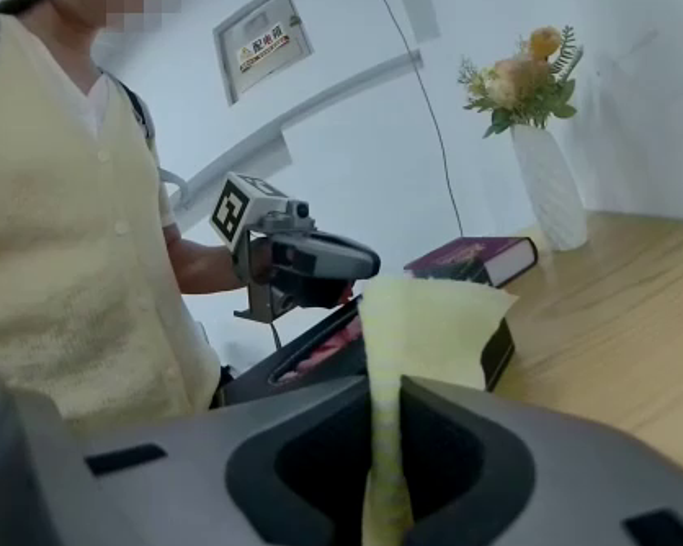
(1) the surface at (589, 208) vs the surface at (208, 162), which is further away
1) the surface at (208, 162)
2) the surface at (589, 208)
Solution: 1)
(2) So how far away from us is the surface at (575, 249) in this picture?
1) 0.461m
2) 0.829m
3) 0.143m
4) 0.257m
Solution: 4)
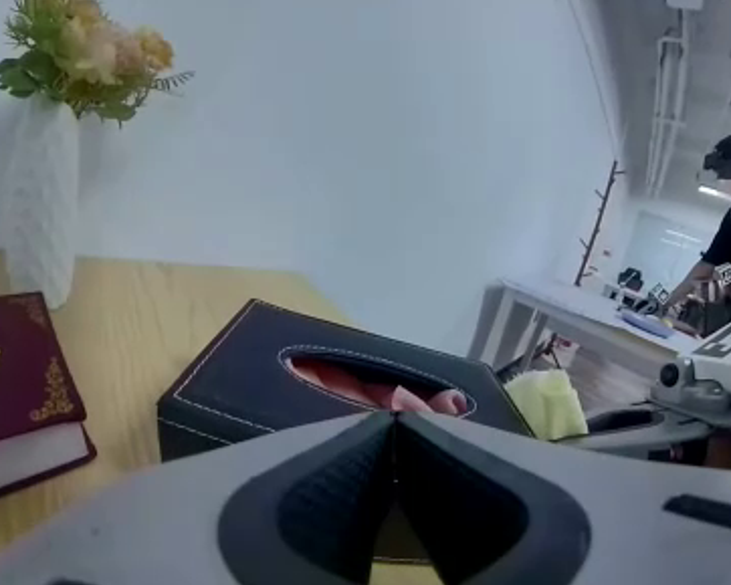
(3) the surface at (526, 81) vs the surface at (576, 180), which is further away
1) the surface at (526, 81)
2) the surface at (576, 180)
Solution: 2)
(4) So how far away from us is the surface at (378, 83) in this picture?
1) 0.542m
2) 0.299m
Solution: 1)
